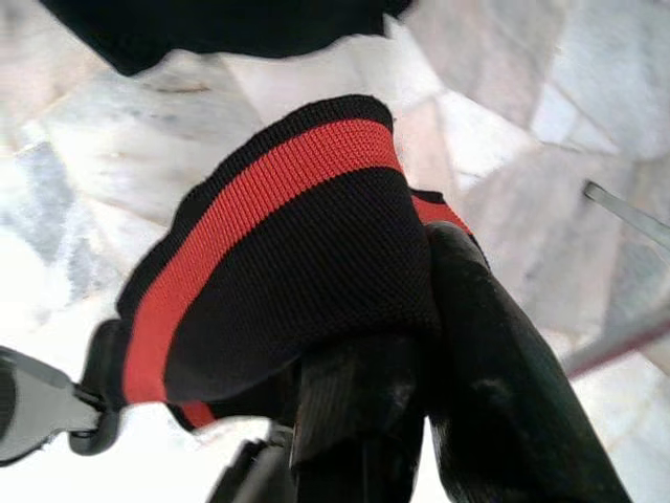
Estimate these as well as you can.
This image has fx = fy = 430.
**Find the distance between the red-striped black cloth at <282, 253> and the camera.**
Estimated at 7 cm.

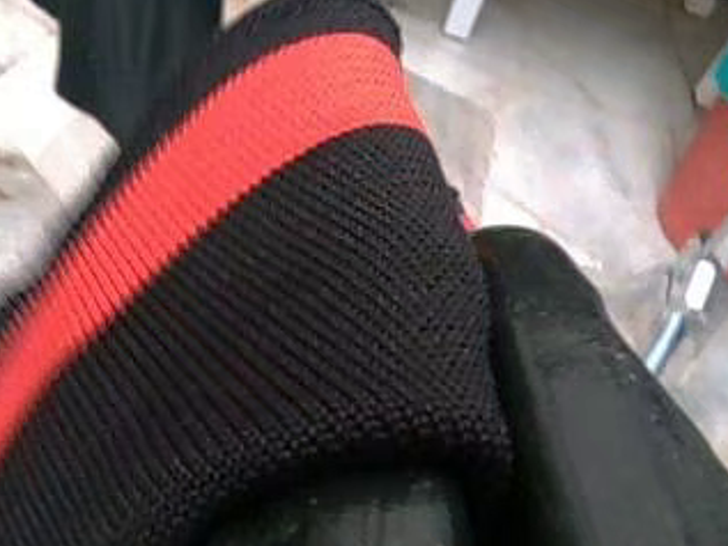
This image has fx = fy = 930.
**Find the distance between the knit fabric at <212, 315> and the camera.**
Estimated at 7 cm.

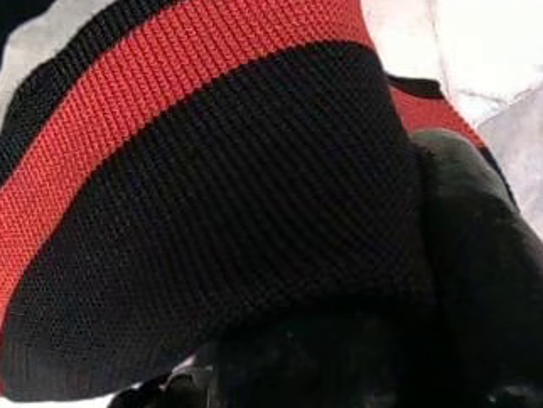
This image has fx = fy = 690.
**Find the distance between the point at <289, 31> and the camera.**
Estimated at 6 cm.

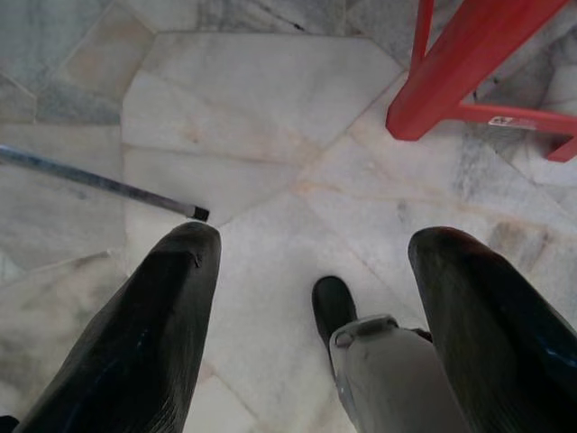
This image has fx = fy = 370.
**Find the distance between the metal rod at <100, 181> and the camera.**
Estimated at 51 cm.

